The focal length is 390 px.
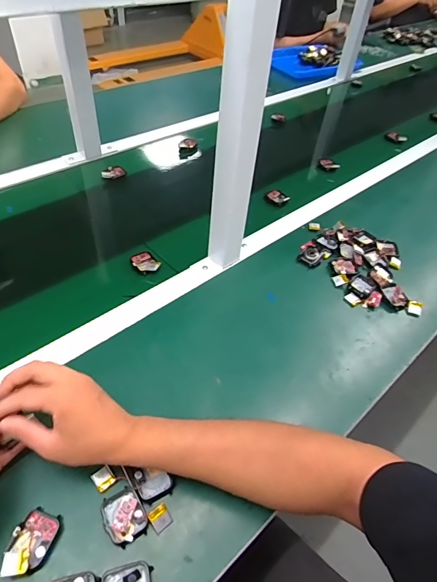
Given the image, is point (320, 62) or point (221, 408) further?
point (320, 62)

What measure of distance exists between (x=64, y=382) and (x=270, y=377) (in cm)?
25.7

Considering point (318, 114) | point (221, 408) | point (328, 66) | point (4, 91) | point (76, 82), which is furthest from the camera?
point (318, 114)

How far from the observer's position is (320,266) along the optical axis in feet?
2.139

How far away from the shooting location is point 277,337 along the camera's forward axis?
54.3 centimetres

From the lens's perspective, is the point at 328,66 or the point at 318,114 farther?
the point at 318,114

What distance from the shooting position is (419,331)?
586 mm

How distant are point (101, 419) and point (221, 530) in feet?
0.529

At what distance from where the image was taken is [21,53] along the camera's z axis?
7.361ft

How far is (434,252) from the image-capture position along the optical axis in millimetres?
686

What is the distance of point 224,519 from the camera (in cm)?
38.4

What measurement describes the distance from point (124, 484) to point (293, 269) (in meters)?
0.401

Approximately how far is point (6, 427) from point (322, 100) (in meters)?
1.679

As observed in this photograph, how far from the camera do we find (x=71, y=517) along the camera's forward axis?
383 mm

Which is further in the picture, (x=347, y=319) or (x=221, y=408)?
(x=347, y=319)

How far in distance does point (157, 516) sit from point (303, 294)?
0.366 meters

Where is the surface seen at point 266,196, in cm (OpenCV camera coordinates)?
(9.6, -19.0, 77.3)

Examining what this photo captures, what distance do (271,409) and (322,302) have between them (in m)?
0.200

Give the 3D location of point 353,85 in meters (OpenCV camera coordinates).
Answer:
(0.426, -0.649, 1.215)

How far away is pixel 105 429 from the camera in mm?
366

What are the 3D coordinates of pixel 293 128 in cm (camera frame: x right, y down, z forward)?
(30.5, -66.5, 157.2)

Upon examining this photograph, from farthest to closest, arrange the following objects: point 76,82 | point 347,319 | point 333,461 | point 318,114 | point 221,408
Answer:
1. point 318,114
2. point 76,82
3. point 347,319
4. point 221,408
5. point 333,461

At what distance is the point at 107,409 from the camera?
38.0 centimetres
